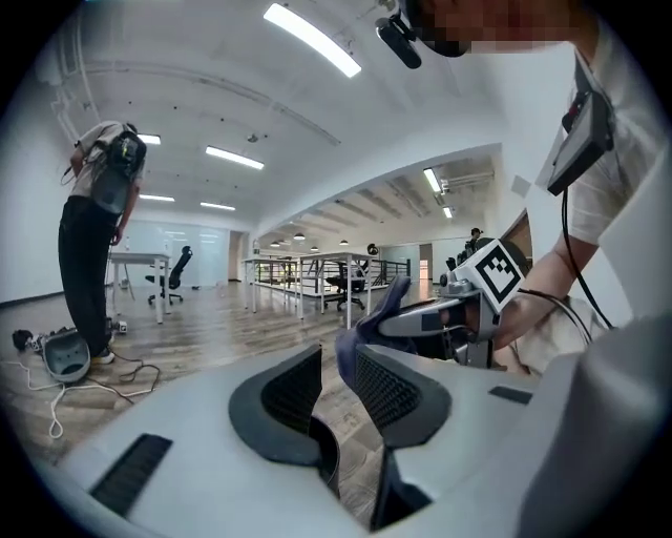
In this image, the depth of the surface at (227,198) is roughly 14 feet.
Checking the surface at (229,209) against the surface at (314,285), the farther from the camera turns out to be the surface at (229,209).
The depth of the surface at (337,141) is 8 feet.
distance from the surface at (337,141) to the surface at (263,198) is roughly 10 feet
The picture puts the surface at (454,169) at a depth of 7 feet.
